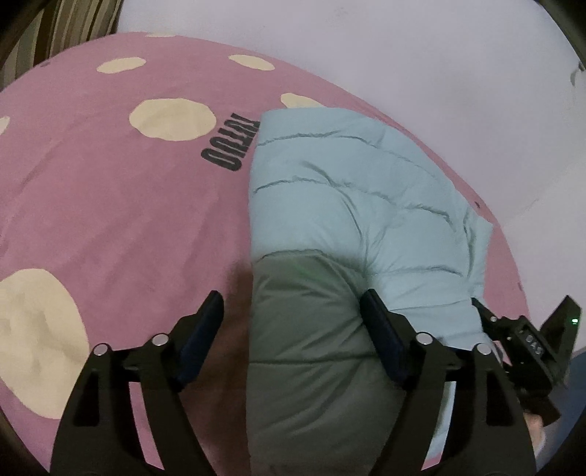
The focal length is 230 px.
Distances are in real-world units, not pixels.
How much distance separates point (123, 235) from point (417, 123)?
27.64 inches

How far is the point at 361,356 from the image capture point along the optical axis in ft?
0.301

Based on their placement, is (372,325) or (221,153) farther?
(221,153)

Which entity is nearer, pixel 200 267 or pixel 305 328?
pixel 305 328

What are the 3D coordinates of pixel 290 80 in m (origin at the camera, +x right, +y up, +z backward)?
(-0.010, 0.323, -0.378)

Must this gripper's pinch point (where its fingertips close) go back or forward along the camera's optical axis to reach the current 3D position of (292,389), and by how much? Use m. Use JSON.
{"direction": "back", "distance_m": 0.051}

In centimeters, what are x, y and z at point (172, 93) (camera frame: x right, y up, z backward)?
(-15.8, 18.6, -21.2)

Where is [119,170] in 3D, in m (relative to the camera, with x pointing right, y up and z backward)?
(-0.141, 0.055, -0.134)

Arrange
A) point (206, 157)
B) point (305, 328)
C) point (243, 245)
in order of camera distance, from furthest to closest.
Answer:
point (206, 157) > point (243, 245) > point (305, 328)

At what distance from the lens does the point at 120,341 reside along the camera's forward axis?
0.275ft

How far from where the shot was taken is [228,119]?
0.222m

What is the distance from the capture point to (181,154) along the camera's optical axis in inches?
6.64

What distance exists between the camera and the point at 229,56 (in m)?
0.356

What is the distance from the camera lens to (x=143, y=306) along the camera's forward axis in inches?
3.97

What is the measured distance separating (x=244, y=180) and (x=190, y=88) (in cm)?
19.1

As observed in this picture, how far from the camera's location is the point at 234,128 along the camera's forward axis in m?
0.217

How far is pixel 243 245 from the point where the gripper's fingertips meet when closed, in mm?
52

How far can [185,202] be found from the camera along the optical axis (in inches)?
5.81

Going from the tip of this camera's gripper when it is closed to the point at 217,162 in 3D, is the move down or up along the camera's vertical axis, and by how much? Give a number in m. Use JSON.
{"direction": "up", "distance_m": 0.102}

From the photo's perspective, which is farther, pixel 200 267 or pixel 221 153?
pixel 221 153

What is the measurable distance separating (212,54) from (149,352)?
21.00 inches

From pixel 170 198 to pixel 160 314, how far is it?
0.083 m

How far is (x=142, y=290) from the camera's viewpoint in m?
0.105

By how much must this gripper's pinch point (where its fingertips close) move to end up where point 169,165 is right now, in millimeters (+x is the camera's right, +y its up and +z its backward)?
(-103, 95, -27)

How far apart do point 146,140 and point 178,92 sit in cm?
11.7

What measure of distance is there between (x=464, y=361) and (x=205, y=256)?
0.148 metres

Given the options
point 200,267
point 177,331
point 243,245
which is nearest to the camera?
point 177,331
